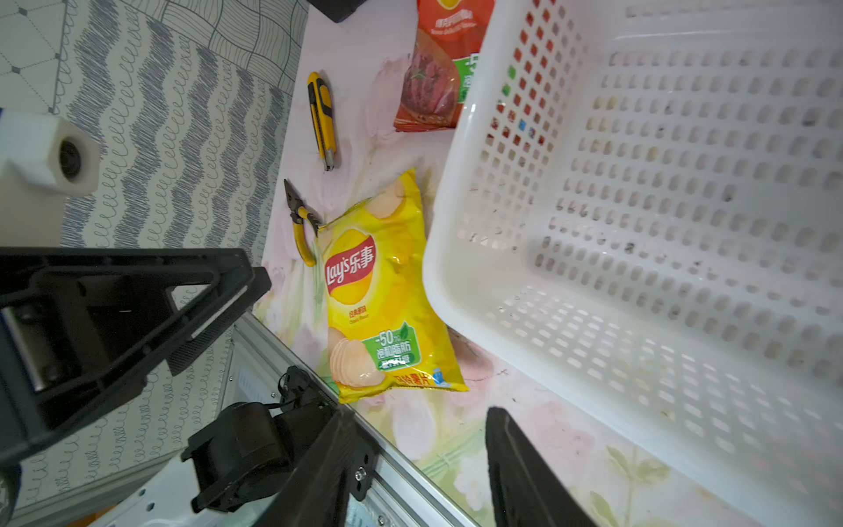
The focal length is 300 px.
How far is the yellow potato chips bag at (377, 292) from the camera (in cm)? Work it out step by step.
Actual size ≈ 18.3 cm
Endpoints: (356, 204), (400, 386)
Size in the image = √((400 - 356)² + (386 - 204)²) = 187 px
Distance from the camera = focal length · actual size / size in the image = 300 · 18.3 / 187 = 29.4 cm
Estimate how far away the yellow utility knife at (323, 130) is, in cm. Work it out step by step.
Actual size ≈ 14.9 cm
Endpoints: (315, 72), (330, 170)
Size in the image = √((330 - 315)² + (170 - 72)²) = 99 px
Distance from the camera = focal length · actual size / size in the image = 300 · 14.9 / 99 = 45.2 cm
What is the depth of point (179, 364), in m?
0.189
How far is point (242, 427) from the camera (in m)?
0.311
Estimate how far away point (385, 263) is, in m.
0.292
